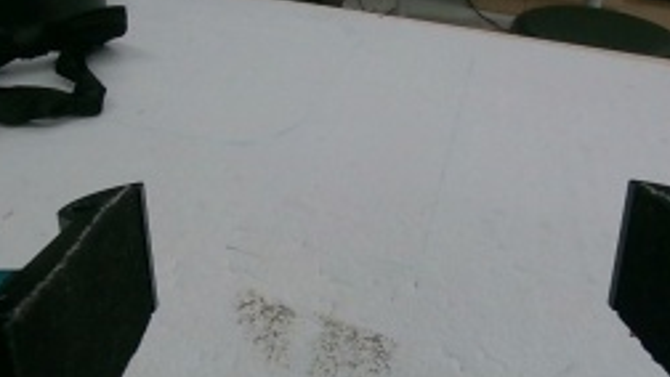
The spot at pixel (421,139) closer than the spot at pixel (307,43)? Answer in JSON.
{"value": true}

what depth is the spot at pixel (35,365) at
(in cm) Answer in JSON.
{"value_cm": 6.4}

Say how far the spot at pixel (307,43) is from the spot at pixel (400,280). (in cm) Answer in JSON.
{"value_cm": 21.5}

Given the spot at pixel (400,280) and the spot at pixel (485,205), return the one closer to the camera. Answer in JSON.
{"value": "spot at pixel (400,280)"}

